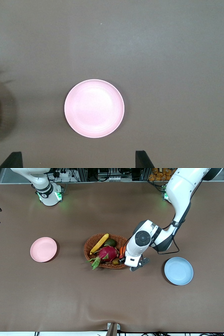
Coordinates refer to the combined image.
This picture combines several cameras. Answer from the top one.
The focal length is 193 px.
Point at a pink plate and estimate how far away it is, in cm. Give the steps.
Position in the image: (93, 108)
Edge pixels: (64, 108), (124, 108)
Size in pixels = 124 - 64 = 60 px
Actual size ≈ 19.9 cm
Depth = focal length * actual size / size in pixels = 193 * 19.9 / 60 = 64.0 cm
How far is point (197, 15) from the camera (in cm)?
61.1
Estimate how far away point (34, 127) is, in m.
0.666
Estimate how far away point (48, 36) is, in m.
0.632
